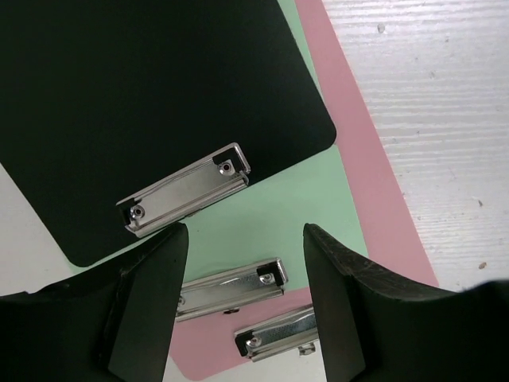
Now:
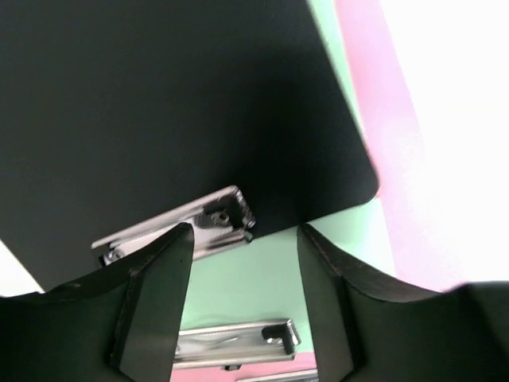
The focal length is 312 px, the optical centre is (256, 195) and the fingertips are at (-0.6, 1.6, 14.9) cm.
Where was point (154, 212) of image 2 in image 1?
[173, 168]
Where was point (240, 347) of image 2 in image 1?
[238, 291]
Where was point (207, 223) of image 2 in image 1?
[214, 172]
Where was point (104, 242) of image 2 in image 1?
[128, 199]
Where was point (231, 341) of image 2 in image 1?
[231, 284]
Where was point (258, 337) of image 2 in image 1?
[254, 277]
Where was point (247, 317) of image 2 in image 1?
[244, 261]
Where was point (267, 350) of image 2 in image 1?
[261, 292]
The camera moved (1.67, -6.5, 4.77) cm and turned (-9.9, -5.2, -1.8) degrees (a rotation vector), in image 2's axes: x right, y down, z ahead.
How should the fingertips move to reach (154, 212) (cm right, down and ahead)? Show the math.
Match in image 1: (173, 168)
Lens distortion: small
Corrected for the turn = (173, 168) rotated by (9.9, 5.2, 1.8) degrees = (202, 111)
Shift in y = 111 − 212 = -101 px
Pixels from centre = 111 − 195 = -84 px
Depth = (focal length × move down − pixels from centre × move ahead) / shift = (312 × (-6.5) − (-84) × 4.77) / (-101) = (-2028 − (-400.68)) / (-101) = -1627.32 / (-101) = 16.1 cm
Right of the camera = (x − centre x) × depth / focal length = (154 − 256) × 16.1 / 312 = -5.3 cm
Down from the camera = (y − centre y) × depth / focal length = (212 − 195) × 16.1 / 312 = 0.9 cm
Offset = (right, down, depth) − fingertips = (-5.3, 0.9, 16.1) − (-0.6, 1.6, 14.9) = (-4.7, -0.7, 1.2) cm
Would closing now pinch that exact spot? maybe
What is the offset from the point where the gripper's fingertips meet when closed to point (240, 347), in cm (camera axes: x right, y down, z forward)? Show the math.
Match in image 1: (238, 291)
Lens distortion: small
Corrected for the turn = (238, 291) rotated by (9.9, 5.2, 1.8) degrees = (264, 234)
Shift in y = 234 − 347 = -113 px
Pixels from centre = 234 − 195 = 39 px
Depth = (focal length × move down − pixels from centre × move ahead) / shift = (312 × (-6.5) − 39 × 4.77) / (-113) = (-2028 − 186.03) / (-113) = -2214.03 / (-113) = 19.6 cm
Right of the camera = (x − centre x) × depth / focal length = (240 − 256) × 19.6 / 312 = -1.0 cm
Down from the camera = (y − centre y) × depth / focal length = (347 − 195) × 19.6 / 312 = 9.5 cm
Offset = (right, down, depth) − fingertips = (-1.0, 9.5, 19.6) − (-0.6, 1.6, 14.9) = (-0.4, 7.9, 4.7) cm
Would closing now pinch that exact spot? no
